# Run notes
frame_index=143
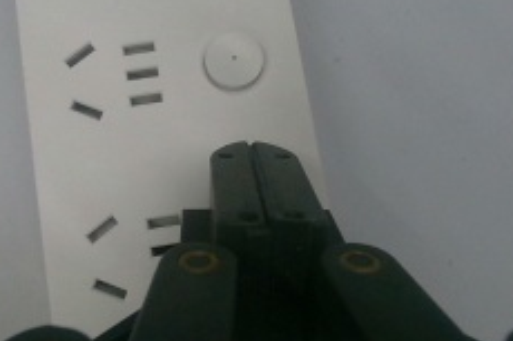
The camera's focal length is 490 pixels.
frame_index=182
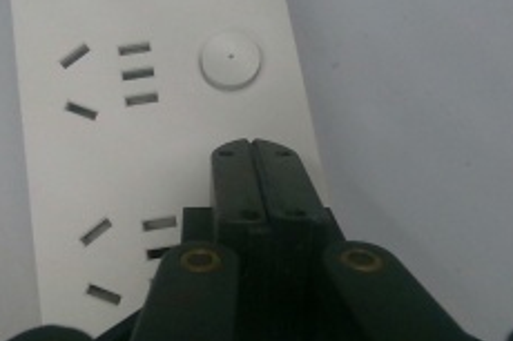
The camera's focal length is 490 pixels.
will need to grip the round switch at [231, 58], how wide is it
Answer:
1.3 centimetres
